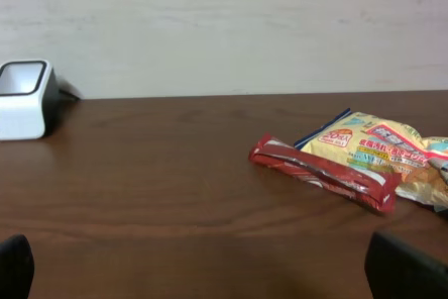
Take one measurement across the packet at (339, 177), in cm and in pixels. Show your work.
Real span ≈ 16.0 cm
Endpoints: (251, 150), (394, 194)
Span in pixels = √((394 - 251)² + (194 - 150)²) = 150 px
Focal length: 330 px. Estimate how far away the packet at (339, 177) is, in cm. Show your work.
Distance from the camera = focal length · real span / span in pixels = 330 · 16.0 / 150 = 35.2 cm
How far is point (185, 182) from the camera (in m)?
0.381
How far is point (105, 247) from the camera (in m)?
0.301
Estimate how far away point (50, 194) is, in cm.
36.7
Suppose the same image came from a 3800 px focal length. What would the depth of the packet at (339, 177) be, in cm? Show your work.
Distance from the camera = focal length · real span / span in pixels = 3800 · 16.0 / 150 = 405.3 cm
